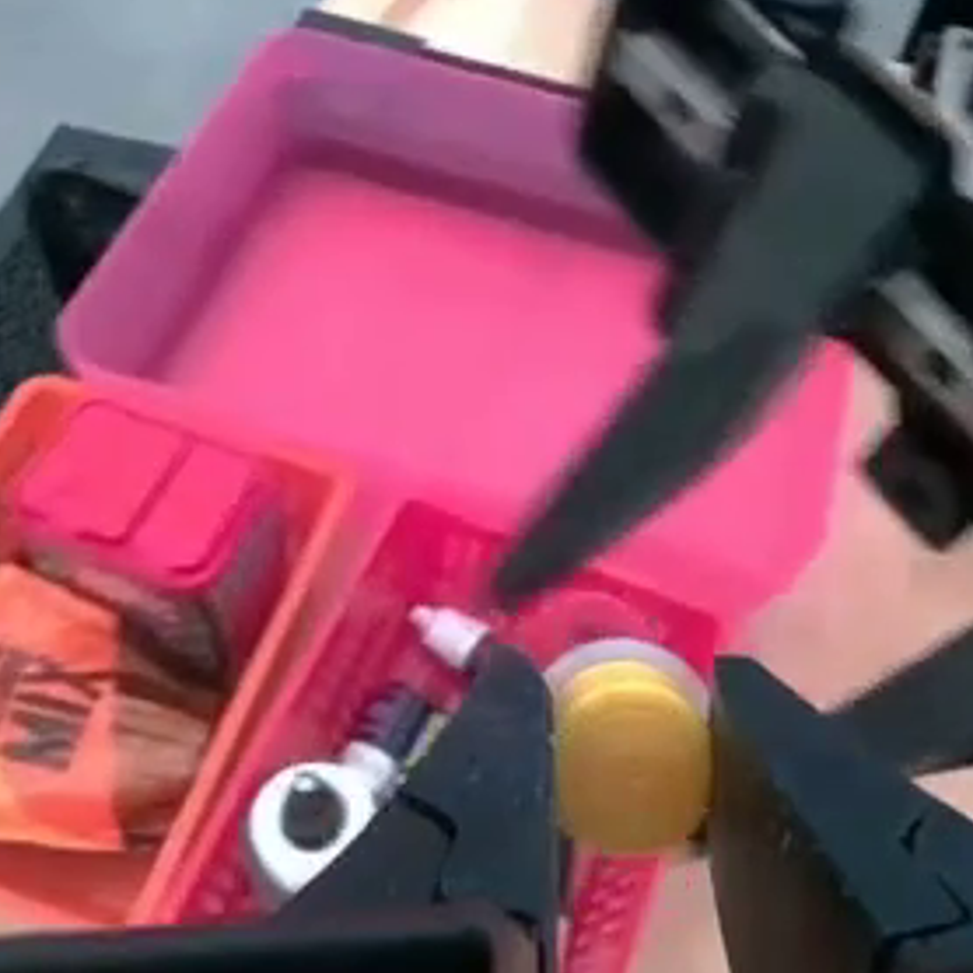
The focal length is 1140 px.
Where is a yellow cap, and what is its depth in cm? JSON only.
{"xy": [631, 722], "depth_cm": 9.6}
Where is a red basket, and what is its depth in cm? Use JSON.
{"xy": [435, 547], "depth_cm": 35.9}
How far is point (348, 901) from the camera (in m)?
0.062
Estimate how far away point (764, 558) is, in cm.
35.9
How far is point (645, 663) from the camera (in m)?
0.103
